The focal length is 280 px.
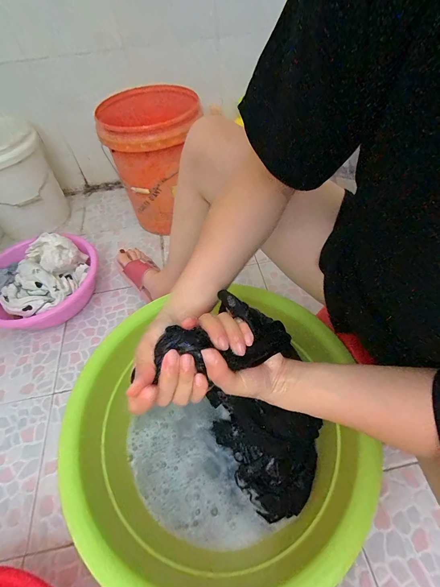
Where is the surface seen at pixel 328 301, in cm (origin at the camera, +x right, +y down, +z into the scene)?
(17.4, 1.3, 45.3)

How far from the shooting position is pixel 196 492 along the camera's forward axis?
0.501 meters

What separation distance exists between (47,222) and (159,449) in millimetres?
933

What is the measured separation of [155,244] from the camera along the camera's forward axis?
99.7 cm

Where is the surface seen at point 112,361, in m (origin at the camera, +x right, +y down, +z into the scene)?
(-0.202, 0.127, 0.527)

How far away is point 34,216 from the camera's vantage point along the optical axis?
3.284ft

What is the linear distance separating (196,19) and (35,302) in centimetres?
102.6

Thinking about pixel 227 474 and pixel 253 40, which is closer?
pixel 227 474

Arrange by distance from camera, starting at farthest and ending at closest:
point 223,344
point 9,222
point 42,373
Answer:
point 9,222, point 42,373, point 223,344

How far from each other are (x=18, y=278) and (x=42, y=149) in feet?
1.539

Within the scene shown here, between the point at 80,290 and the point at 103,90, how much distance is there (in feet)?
2.634

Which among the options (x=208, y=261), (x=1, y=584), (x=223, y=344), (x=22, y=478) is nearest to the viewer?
(x=223, y=344)

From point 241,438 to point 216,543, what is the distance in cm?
15.9

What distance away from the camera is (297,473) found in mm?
469

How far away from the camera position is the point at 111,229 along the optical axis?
105.1 centimetres

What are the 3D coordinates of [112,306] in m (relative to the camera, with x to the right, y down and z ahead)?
(-0.315, 0.039, 0.823)

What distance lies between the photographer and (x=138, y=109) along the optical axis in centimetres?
88.5

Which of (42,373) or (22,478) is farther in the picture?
(42,373)

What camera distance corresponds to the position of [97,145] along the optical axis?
1.104 m

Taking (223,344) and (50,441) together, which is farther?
(50,441)

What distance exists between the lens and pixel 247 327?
0.960ft

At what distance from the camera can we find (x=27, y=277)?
0.729 meters

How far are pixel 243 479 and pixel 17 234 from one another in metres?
1.094
